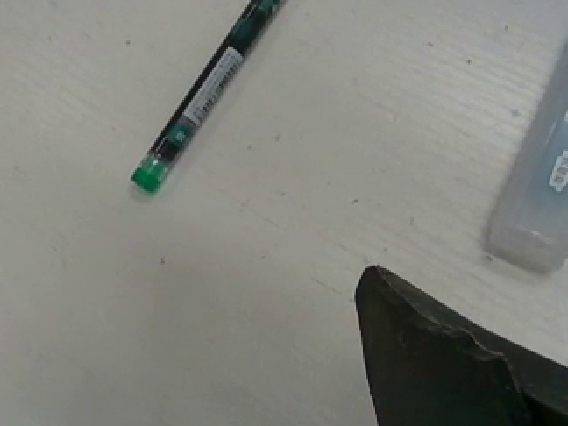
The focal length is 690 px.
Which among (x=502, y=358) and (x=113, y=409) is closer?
(x=502, y=358)

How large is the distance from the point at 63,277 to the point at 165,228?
0.132 feet

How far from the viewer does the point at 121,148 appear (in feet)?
0.807

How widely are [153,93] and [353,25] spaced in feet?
0.250

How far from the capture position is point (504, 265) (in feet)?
0.732

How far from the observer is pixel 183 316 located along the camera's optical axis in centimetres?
22.8

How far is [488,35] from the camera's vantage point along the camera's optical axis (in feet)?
0.798

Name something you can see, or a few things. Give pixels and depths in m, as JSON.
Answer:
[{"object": "green pen", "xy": [228, 56], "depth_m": 0.242}]

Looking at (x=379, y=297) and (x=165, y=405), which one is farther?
(x=165, y=405)

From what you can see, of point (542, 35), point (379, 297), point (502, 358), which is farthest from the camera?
point (542, 35)

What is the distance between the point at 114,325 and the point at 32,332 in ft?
0.099

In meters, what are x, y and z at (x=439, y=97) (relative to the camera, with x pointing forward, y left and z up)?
(0.239, -0.052, 0.039)

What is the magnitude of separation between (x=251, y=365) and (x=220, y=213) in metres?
0.052

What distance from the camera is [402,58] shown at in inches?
9.62

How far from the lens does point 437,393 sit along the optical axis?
106mm

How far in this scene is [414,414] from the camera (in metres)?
0.116

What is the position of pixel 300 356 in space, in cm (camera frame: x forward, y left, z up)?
(22.2, -0.5, -4.6)

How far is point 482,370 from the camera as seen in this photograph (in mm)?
93
